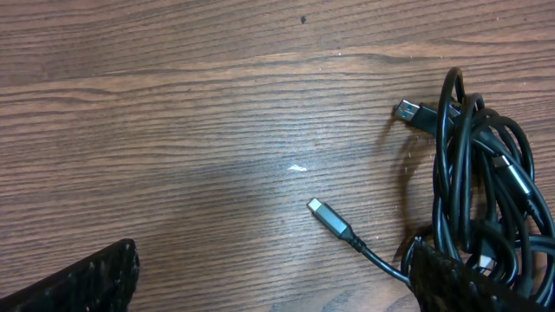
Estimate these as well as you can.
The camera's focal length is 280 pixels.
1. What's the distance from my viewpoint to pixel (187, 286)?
17.0 centimeters
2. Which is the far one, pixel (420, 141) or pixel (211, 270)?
Pixel (420, 141)
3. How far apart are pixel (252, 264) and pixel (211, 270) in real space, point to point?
2.6 centimeters
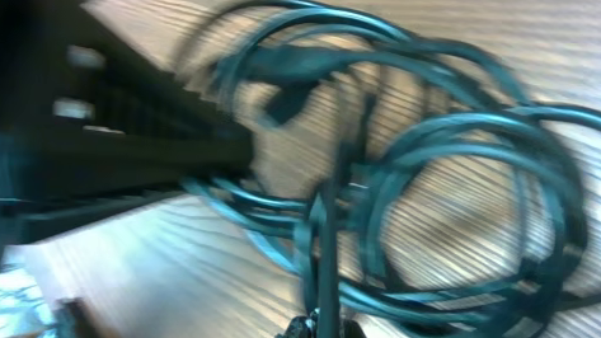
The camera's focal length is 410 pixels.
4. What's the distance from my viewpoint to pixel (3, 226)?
12.1 centimeters
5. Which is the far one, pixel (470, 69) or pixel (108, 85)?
Pixel (470, 69)
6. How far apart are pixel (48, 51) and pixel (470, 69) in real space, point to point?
20.9 centimeters
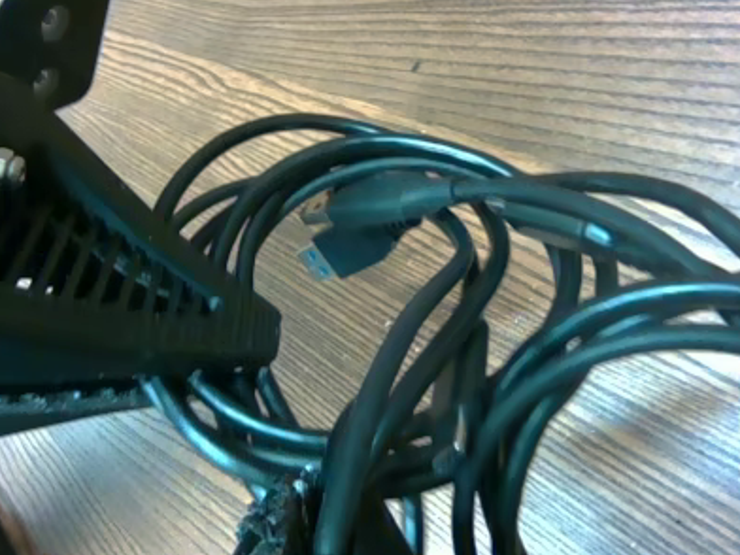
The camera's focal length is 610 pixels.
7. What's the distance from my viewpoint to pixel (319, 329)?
31.0 centimeters
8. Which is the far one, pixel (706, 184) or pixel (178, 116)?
Pixel (178, 116)
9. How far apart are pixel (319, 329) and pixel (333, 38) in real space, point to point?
16.8 centimeters
